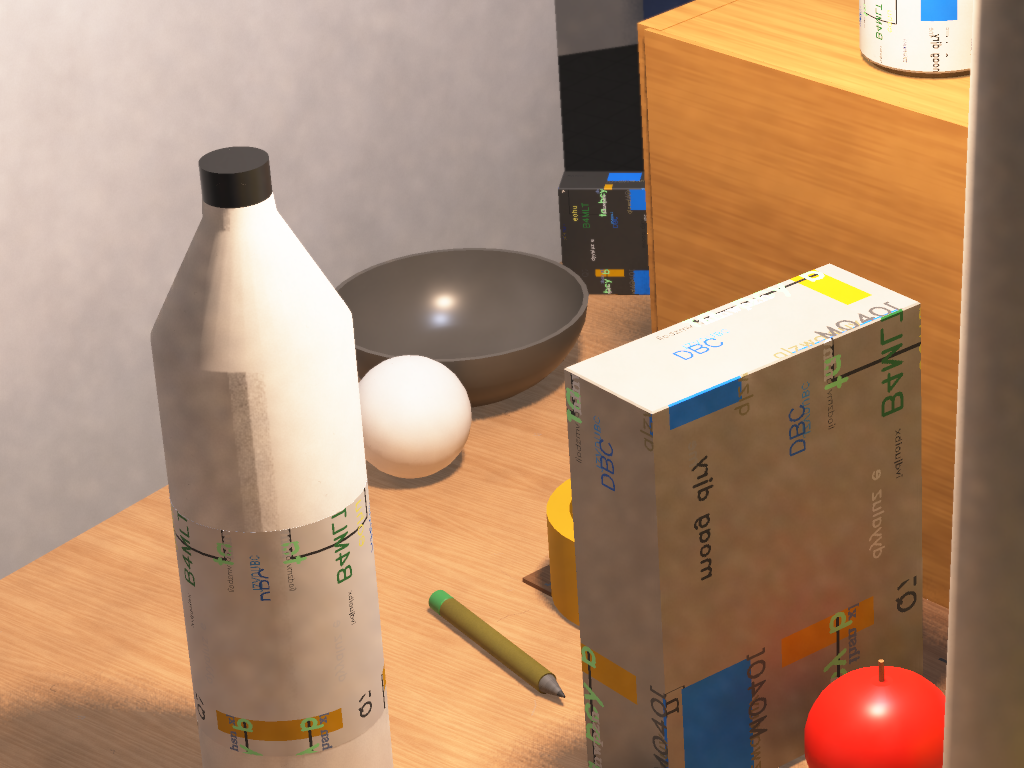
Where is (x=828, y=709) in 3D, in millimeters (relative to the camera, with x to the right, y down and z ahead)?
(139, 143, 1439)

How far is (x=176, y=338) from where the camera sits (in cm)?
139.2

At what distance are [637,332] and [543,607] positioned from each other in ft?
1.050

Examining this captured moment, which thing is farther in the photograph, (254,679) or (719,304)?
(719,304)

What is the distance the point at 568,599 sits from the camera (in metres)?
1.624

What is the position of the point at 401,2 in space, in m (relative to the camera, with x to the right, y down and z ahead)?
(-0.069, -0.239, 2.051)

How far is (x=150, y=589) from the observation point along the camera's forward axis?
1.689 metres

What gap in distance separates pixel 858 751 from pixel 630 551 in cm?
13.2

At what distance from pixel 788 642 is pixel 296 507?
0.773ft

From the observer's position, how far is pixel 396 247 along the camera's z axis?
2106 mm

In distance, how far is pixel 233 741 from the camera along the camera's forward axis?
1470mm

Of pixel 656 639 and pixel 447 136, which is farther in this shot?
pixel 447 136

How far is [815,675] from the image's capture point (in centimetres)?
149.4

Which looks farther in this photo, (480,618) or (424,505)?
(424,505)

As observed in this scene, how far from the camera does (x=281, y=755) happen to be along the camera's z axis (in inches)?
57.67

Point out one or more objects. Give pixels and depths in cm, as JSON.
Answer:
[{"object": "ball", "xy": [413, 416], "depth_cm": 174.1}, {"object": "bowl", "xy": [469, 316], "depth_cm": 192.6}]

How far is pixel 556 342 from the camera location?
1818 mm

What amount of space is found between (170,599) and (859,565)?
1.264 feet
